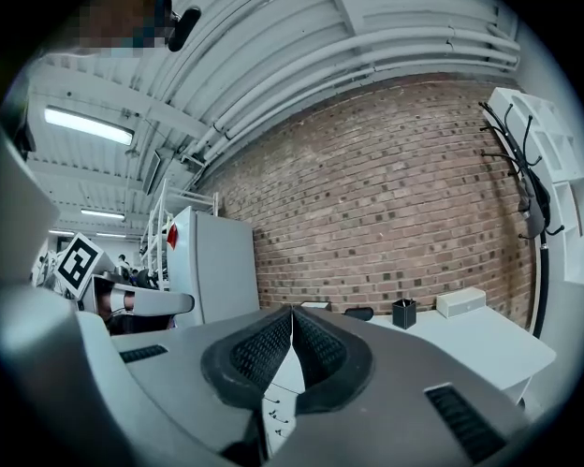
[request] what is distance between the point at (x=384, y=298) and the point at (x=179, y=269)
Give it in millimetres.
[reply] 1298 mm
[request] Camera distance of the point at (x=273, y=208), in millimetres?
[reply] 1187 mm
[request] I'd like the distance from the camera to the point at (x=353, y=254). Give it in millimetres.
[reply] 840 mm
[request] what is distance of the point at (x=187, y=269) to the camera
Give it in millimetres.
[reply] 695 mm
[request] What's the range from the camera to the point at (x=288, y=181), in millimetres?
[reply] 1138 mm
[request] Estimate depth: the point at (x=393, y=207). Give it in millimetres.
[reply] 743 mm
